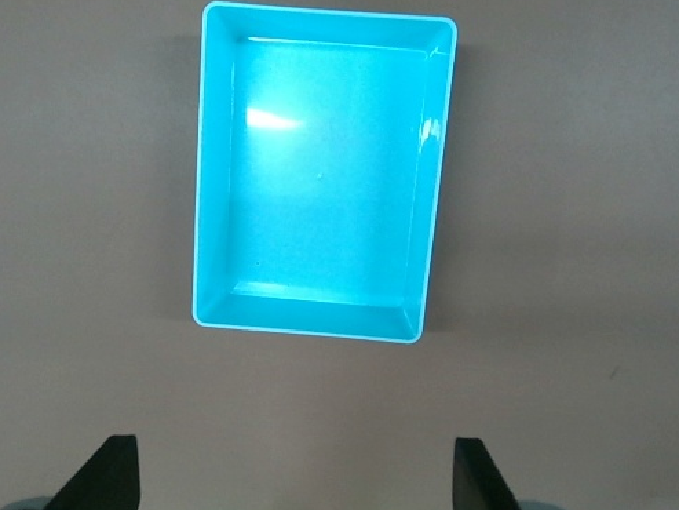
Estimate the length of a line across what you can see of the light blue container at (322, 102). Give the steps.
True span ≈ 32.2 cm
Edge pixels: (309, 333), (330, 11)
Span in pixels = √((330 − 309)² + (333 − 11)²) = 323 px
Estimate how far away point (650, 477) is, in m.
0.694
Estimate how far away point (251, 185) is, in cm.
63.5
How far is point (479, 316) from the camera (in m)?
0.658
